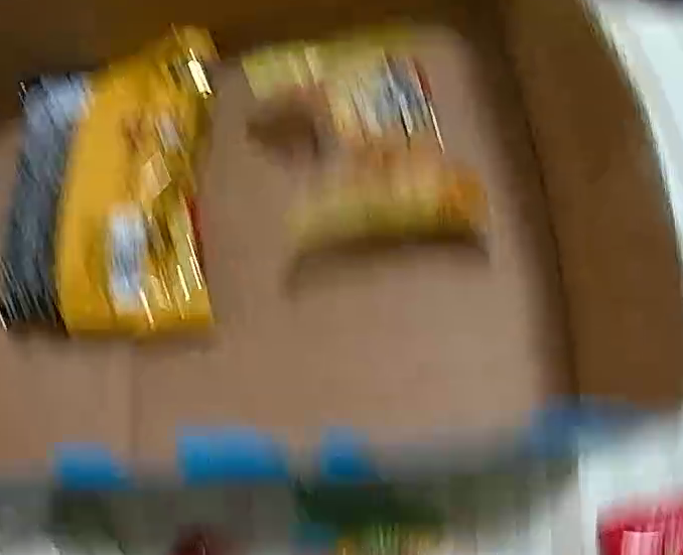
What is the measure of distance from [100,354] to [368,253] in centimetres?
13.6

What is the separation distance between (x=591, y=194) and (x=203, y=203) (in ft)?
0.59

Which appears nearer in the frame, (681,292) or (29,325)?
(681,292)

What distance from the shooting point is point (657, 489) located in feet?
0.77

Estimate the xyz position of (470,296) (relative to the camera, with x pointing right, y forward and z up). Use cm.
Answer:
(5.5, 26.4, -0.7)

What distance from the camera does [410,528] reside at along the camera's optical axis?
0.24 meters

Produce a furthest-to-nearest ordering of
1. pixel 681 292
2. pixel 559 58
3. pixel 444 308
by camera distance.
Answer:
pixel 444 308 → pixel 559 58 → pixel 681 292

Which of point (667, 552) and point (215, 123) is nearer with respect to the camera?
point (667, 552)

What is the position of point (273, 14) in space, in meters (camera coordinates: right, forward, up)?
(-0.031, 0.313, 0.143)

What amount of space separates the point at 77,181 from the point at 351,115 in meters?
0.13

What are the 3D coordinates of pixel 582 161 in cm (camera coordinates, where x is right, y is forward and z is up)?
(9.0, 22.0, 4.7)

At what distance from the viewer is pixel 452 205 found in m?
0.26

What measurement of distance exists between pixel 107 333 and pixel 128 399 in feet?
0.12

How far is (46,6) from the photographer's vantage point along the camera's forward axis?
11.07 inches

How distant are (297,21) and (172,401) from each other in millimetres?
209

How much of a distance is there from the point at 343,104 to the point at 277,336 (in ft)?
0.36

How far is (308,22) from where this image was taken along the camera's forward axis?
0.32 meters

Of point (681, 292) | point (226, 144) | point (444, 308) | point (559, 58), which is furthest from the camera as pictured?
point (226, 144)

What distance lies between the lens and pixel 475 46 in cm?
31.0

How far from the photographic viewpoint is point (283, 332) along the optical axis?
0.894ft

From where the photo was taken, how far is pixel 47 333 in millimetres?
292

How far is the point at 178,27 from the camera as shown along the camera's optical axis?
31.1cm

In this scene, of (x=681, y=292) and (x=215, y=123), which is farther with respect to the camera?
(x=215, y=123)
